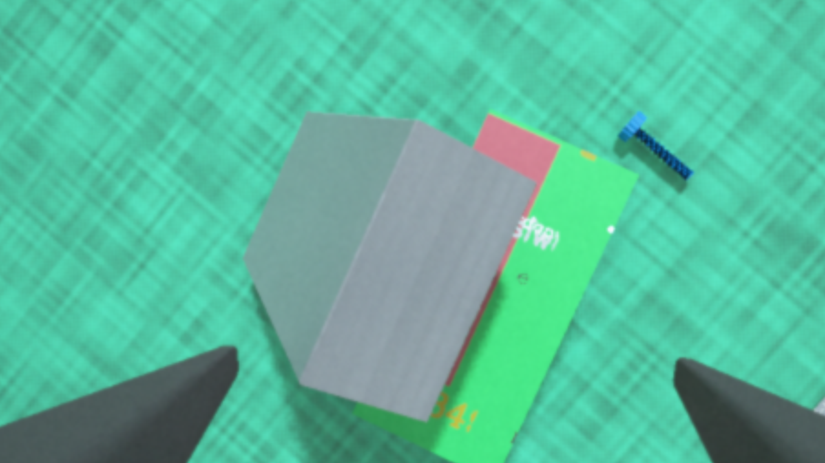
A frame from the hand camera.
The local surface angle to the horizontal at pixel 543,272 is 0°.
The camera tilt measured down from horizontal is 82°.
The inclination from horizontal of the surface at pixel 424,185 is 29°.
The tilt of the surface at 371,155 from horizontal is 61°.
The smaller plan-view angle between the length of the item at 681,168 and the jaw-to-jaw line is 40°.
